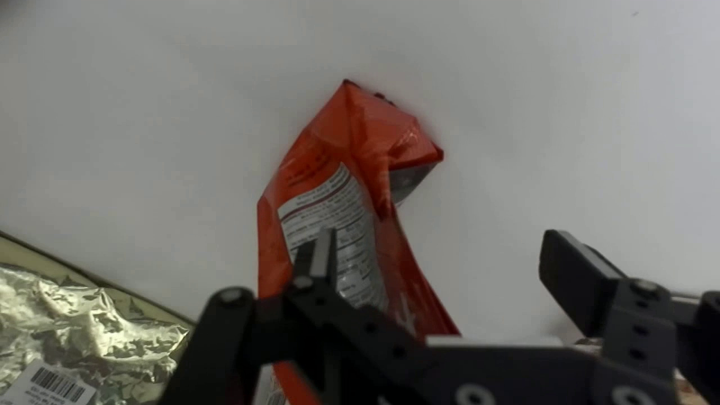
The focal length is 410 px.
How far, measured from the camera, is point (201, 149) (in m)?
0.266

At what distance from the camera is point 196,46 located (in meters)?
0.217

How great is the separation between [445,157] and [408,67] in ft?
0.186

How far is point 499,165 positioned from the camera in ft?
0.758

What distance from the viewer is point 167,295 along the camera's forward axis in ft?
1.317

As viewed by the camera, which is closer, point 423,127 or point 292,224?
point 292,224

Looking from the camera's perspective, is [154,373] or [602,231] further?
[154,373]

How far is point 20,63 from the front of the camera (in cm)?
24.7

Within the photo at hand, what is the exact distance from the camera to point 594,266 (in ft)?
0.430

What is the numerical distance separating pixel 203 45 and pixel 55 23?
85 mm

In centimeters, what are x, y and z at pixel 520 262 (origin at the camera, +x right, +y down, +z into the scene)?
(10.7, 4.0, 27.9)

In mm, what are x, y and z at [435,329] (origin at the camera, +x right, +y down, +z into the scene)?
(25, 42, 138)

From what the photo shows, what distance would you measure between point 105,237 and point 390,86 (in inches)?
11.32

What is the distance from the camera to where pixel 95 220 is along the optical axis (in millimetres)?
340

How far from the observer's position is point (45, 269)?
1.245 feet

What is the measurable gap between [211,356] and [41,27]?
238 millimetres

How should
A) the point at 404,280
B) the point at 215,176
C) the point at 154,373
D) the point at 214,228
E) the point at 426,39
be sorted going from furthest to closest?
1. the point at 154,373
2. the point at 214,228
3. the point at 215,176
4. the point at 426,39
5. the point at 404,280

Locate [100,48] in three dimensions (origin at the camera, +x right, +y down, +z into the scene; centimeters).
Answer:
(-14.5, -8.6, 22.9)

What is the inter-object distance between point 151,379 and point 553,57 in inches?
17.15

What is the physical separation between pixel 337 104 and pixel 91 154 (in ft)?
0.647

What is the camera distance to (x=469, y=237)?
272 mm

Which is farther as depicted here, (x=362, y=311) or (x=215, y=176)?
(x=215, y=176)

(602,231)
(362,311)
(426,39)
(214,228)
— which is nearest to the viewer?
(362,311)
